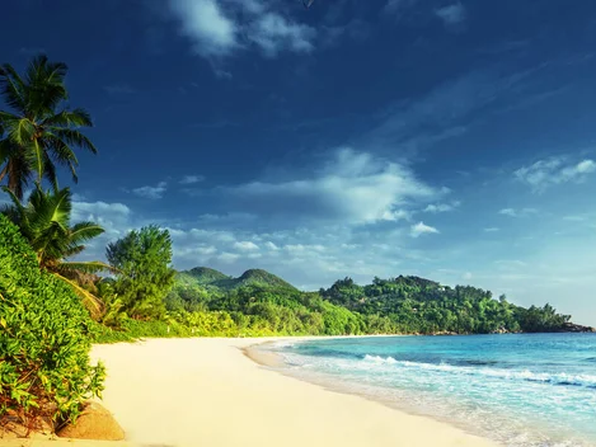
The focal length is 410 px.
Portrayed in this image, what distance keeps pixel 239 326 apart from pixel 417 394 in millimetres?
63841

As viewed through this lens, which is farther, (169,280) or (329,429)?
(169,280)

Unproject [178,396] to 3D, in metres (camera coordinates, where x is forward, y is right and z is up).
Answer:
(8.60, -2.57, -3.73)

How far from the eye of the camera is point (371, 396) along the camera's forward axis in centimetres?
1090

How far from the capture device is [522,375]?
18.7 m

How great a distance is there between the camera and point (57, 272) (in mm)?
21133

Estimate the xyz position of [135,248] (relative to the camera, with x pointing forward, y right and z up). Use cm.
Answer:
(4308, -1768, -270)

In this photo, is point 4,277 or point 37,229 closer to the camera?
point 4,277

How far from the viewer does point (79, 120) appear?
827 inches

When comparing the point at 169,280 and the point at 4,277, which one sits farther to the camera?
the point at 169,280

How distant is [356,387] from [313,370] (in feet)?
19.5

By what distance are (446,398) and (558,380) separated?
322 inches

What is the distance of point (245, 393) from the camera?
10046mm

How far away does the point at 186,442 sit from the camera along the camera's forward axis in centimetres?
537

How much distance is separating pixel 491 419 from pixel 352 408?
9.20 ft

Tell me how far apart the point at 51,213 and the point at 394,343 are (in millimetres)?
62874

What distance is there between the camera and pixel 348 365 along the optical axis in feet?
72.7

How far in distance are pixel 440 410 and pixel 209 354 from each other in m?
16.5

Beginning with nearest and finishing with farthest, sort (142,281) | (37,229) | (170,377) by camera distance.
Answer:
(170,377)
(37,229)
(142,281)

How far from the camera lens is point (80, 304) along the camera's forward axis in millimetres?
8078

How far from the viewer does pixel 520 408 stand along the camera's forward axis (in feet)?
33.9

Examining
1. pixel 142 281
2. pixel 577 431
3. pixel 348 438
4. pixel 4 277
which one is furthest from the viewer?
pixel 142 281

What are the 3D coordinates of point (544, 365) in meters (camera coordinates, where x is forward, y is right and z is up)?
(25.97, 14.87, -8.61)
